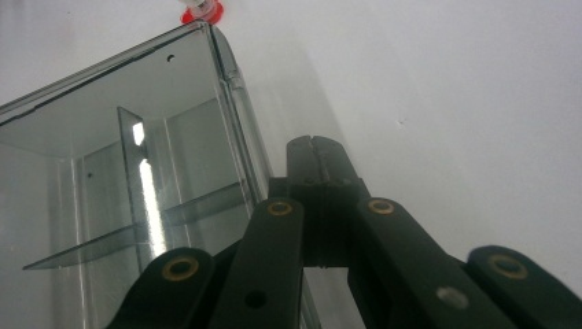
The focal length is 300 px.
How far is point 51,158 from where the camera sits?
0.174m

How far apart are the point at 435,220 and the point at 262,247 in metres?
0.088

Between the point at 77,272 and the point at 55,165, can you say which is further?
the point at 55,165

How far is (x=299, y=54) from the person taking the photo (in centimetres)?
15.6

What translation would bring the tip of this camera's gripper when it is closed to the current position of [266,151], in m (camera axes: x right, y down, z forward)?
(-0.020, -0.013, 0.029)

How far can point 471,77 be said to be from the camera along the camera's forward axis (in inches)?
5.19

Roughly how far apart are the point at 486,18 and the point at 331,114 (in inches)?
3.31

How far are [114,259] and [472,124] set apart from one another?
175mm

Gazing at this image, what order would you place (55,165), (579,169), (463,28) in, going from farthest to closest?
(55,165) → (463,28) → (579,169)

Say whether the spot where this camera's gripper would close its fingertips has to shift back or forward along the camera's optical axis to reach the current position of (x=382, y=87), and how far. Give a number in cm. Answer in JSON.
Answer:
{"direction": "forward", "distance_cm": 2.8}

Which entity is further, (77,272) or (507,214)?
(77,272)

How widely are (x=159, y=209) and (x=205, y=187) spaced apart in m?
0.026

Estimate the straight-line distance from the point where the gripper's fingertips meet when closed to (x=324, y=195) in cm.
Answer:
3.0

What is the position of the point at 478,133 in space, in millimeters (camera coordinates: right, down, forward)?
(79, -13, 125)

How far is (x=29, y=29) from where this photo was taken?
0.214 m

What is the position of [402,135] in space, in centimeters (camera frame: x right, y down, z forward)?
(5.0, -1.3, 13.3)

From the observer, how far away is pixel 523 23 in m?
0.133

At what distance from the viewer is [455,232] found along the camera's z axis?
118 millimetres

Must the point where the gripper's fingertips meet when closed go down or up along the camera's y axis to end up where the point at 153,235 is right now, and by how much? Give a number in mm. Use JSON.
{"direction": "down", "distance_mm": 26}

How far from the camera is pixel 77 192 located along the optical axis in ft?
0.540

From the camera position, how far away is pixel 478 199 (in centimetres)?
11.9

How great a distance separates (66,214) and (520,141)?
0.224m

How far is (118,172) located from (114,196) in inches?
0.53

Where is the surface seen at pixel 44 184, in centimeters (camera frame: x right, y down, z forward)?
(-14.2, 1.2, 17.1)

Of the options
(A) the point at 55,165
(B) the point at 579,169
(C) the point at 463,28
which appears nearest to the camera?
(B) the point at 579,169

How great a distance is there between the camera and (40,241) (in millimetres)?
162

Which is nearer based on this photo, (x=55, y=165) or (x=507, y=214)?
(x=507, y=214)
